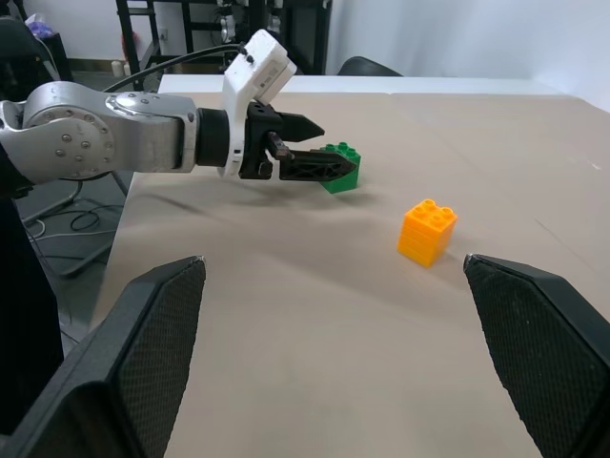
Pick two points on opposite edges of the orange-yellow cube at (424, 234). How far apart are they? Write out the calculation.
Real size ≈ 4.8 cm
Edge pixels: (413, 260), (437, 205)
Size in pixels = sqrt((437 - 413)^2 + (260 - 205)^2) = 60 px
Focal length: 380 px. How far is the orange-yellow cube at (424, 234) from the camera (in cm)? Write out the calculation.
Depth = focal length * real size / size in pixels = 380 * 4.8 / 60 = 30.4 cm
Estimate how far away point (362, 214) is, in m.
0.350
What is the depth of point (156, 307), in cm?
6.9
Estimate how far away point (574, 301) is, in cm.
7.0
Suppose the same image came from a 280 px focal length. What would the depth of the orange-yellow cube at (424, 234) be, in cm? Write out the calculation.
Depth = focal length * real size / size in pixels = 280 * 4.8 / 60 = 22.4 cm
